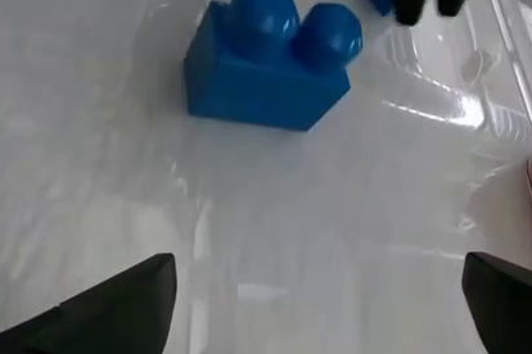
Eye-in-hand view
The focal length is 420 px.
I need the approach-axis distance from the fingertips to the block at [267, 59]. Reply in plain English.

In the pointing direction, the distance still to close between the jaws and the block at [267, 59] is 0.075 metres.

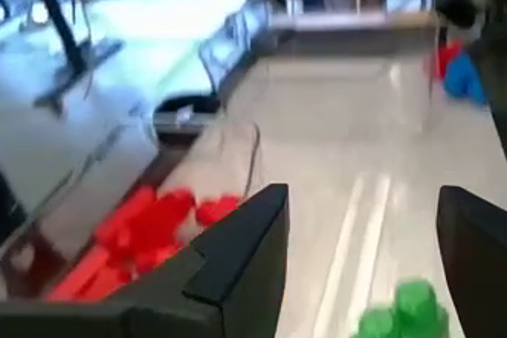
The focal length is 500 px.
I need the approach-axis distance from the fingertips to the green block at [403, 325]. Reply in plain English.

In the pointing direction, the distance still to close between the jaws and the green block at [403, 325] is 0.156 metres.

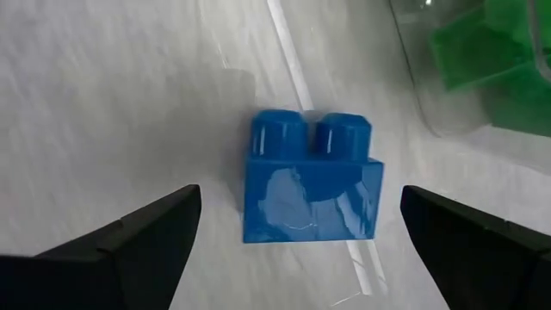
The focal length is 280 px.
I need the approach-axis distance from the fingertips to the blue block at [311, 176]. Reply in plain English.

In the pointing direction, the distance still to close between the jaws and the blue block at [311, 176] is 0.024 metres.

